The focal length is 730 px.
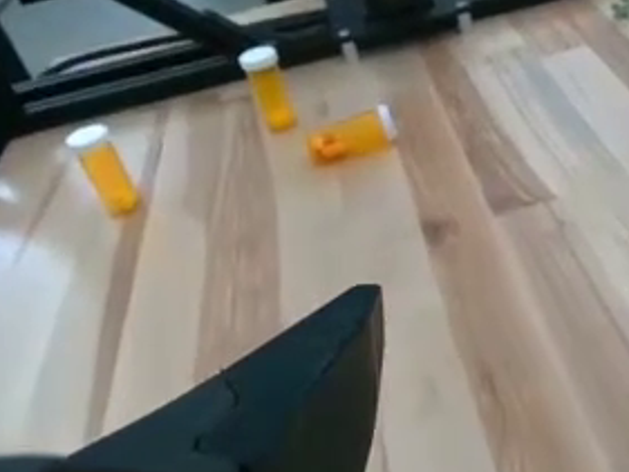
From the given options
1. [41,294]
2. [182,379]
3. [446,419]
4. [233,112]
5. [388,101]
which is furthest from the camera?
[233,112]

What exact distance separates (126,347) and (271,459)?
382 mm

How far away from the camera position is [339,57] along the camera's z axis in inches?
26.41

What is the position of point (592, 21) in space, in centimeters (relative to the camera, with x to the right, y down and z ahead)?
(24.3, -19.0, 59.5)

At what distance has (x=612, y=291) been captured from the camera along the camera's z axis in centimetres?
35.0

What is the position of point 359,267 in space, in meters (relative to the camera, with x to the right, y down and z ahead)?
(0.028, 0.018, 0.425)

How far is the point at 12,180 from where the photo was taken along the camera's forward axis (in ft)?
2.111

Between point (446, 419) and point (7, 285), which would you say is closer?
point (446, 419)

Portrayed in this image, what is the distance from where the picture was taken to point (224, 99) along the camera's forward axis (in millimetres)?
664

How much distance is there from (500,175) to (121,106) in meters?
0.387

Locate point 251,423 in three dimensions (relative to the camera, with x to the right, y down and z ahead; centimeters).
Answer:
(-0.5, 1.6, 6.7)

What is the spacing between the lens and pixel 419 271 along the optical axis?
408 millimetres

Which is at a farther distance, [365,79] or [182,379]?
[365,79]

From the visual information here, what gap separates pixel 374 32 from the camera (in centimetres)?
64.3

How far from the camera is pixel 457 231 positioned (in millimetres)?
424

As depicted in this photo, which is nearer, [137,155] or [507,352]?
[507,352]

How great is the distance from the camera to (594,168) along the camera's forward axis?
0.433m

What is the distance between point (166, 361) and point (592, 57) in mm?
387

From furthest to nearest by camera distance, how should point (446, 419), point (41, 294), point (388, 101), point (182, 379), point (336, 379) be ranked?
point (388, 101) > point (41, 294) > point (182, 379) > point (446, 419) > point (336, 379)

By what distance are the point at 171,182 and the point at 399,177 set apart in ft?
0.588

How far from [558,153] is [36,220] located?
0.378m

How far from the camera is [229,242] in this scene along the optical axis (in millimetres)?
484

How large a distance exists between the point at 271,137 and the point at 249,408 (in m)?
0.522
